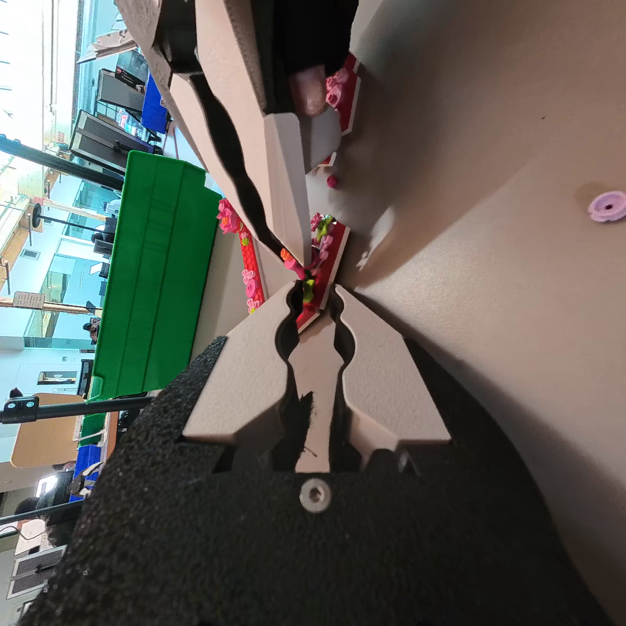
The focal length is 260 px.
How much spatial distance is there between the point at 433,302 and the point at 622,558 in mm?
82

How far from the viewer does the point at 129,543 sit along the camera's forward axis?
0.143 feet

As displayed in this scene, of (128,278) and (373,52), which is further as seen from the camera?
(128,278)

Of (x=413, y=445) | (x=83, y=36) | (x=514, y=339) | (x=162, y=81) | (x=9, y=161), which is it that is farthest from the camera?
(x=9, y=161)

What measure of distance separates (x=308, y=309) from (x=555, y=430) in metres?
0.111

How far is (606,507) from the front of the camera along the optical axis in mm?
67

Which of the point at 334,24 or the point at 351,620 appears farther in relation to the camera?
the point at 334,24

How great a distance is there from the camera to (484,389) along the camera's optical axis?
0.090 metres

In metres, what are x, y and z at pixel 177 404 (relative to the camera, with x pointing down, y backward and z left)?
(0.025, -0.071, 0.037)

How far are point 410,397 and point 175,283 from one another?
32.6 cm

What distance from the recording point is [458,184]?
10.7 centimetres

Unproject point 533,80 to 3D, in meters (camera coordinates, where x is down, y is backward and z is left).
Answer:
(-0.081, -0.091, -0.077)

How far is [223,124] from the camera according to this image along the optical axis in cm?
12.6

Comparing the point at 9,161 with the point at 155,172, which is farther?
the point at 9,161

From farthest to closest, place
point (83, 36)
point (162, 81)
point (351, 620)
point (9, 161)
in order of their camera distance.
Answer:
1. point (9, 161)
2. point (83, 36)
3. point (162, 81)
4. point (351, 620)

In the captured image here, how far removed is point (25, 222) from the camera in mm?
4871

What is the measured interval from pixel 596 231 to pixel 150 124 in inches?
68.12

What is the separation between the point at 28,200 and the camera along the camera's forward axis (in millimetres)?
4819

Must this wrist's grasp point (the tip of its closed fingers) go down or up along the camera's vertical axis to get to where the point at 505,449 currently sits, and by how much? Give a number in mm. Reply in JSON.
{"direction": "down", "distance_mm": 47}

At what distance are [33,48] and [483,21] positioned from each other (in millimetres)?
7210

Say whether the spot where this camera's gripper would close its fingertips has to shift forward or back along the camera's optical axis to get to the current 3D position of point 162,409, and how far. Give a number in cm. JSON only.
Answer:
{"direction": "back", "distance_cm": 8.3}

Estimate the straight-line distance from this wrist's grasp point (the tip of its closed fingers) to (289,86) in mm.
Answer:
89

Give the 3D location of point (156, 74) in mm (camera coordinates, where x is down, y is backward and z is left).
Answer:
(-119, -131, 78)

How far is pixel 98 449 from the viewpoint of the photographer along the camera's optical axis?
153.9 centimetres

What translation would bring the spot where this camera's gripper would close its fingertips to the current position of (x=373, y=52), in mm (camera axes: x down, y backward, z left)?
(-140, -4, -36)

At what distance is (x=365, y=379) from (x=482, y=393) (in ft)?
0.148

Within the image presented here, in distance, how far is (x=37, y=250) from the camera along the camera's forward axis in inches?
194.46
